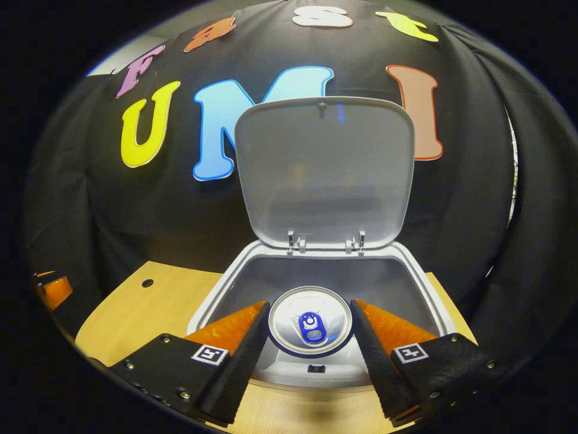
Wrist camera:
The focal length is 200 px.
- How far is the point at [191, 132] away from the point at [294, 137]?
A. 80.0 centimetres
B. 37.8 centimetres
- B. 37.8 centimetres
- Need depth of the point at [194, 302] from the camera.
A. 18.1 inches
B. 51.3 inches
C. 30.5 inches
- A. 18.1 inches
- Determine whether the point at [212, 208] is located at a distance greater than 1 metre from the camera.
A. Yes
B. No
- B. No
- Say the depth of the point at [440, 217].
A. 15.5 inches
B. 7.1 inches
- A. 15.5 inches
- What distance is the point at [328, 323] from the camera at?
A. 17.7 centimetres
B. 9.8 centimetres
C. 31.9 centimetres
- B. 9.8 centimetres
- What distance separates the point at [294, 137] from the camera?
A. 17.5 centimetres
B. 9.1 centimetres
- A. 17.5 centimetres
